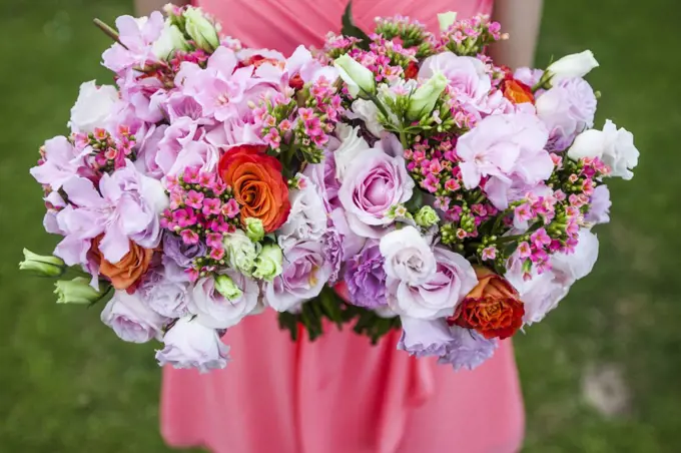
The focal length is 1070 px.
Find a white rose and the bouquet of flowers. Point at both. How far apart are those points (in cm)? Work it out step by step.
White rose: pixel (434, 289), depth: about 84.4 cm
Bouquet of flowers: pixel (466, 181), depth: about 80.7 cm
Offset in the image plane: about 8.5 cm
Depth offset = 84.4 - 80.7 = 3.7 cm
Straight-line distance = sqrt(offset in the image plane^2 + depth offset^2) = sqrt(8.5^2 + 3.7^2) = 9.3 cm
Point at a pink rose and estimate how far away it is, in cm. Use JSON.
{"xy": [374, 189], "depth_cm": 83.7}
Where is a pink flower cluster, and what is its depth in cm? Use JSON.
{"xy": [201, 214], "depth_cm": 81.0}
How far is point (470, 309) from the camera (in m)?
0.844
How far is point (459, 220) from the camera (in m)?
0.838
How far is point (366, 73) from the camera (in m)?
0.822
